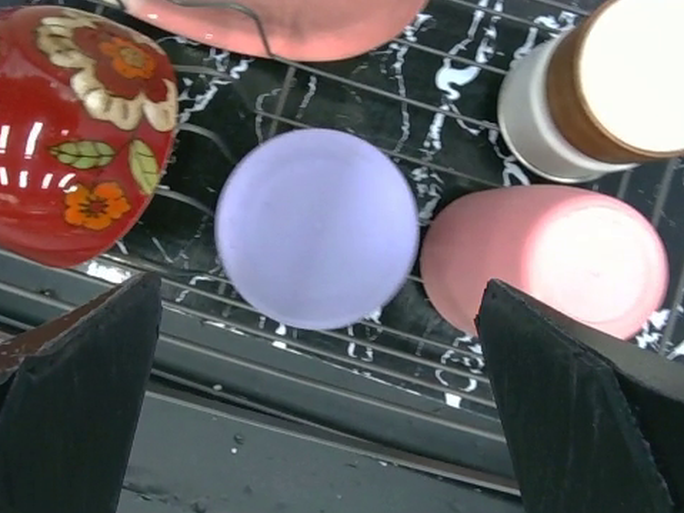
### Depth of the small cup @ (644, 85) from the viewer?
About 21.5 centimetres.

### In this picture, how far from the camera is the lilac tumbler?
Approximately 17.3 centimetres.

### If I wanted my jaws lined up with the small cup @ (644, 85), how far would I slide sideways?
For the small cup @ (644, 85): 12.8 centimetres to the right.

### Operator check: the glossy red bowl-cup @ (40, 117) left or right of TCP?
Left, I think.

### What's the depth to the glossy red bowl-cup @ (40, 117)?
That's 19.9 centimetres.

